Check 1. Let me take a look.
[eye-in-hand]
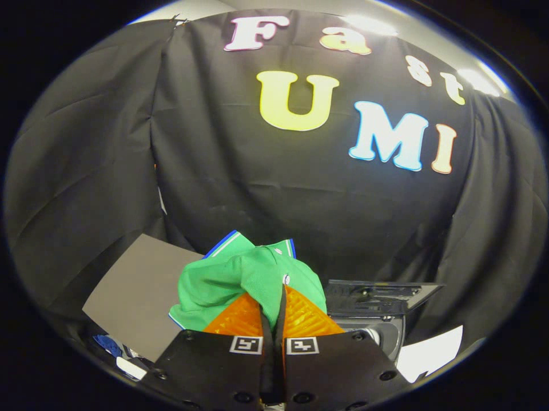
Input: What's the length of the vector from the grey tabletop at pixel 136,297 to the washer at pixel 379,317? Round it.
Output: About 26 inches
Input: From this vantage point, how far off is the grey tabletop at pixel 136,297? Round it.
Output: About 10 inches
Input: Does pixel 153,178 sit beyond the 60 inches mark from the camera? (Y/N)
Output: N
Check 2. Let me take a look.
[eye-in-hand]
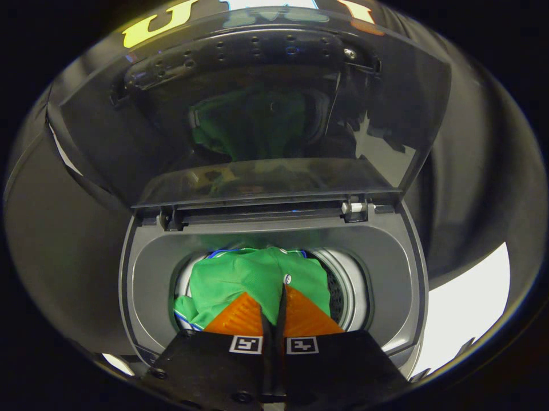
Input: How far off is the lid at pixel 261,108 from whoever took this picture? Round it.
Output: About 5 inches
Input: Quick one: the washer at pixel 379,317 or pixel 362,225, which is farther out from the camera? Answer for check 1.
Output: Pixel 362,225
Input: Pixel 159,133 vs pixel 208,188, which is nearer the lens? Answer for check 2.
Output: Pixel 159,133
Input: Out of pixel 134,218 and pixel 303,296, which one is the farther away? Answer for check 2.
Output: Pixel 134,218
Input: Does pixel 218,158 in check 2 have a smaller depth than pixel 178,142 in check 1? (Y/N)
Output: Y
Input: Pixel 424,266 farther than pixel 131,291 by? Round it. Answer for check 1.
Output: About 23 inches
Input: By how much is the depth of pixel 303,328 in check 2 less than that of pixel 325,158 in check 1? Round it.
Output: 27 inches
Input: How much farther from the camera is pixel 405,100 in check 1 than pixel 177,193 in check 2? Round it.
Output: 14 inches
